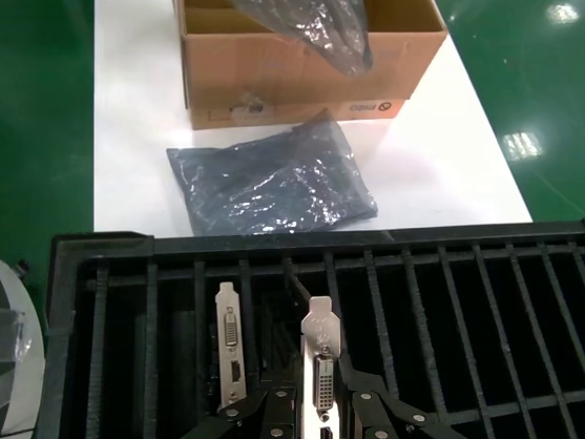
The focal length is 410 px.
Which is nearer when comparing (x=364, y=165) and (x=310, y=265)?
(x=310, y=265)

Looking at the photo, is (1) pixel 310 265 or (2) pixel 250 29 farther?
(2) pixel 250 29

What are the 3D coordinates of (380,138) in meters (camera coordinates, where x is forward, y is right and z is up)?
(0.612, 0.132, 0.122)

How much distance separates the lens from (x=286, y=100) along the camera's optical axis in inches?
21.20

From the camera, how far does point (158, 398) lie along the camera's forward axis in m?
0.321

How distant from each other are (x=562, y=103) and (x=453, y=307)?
5.977 feet

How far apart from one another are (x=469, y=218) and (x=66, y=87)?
1.361 metres

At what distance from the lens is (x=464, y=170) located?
24.11 inches

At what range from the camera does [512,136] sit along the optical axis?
1638mm

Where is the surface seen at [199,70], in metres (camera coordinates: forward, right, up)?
(0.457, -0.104, 0.166)

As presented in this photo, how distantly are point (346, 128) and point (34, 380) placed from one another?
77.6 centimetres

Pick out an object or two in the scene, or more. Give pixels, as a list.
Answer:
- graphics card [321, 363]

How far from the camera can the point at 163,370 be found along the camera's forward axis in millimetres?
392

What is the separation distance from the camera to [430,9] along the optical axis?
0.504 m

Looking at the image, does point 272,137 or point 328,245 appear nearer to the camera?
point 328,245

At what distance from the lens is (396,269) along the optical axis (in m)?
0.401

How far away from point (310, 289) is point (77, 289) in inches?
7.77

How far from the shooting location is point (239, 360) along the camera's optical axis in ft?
1.024
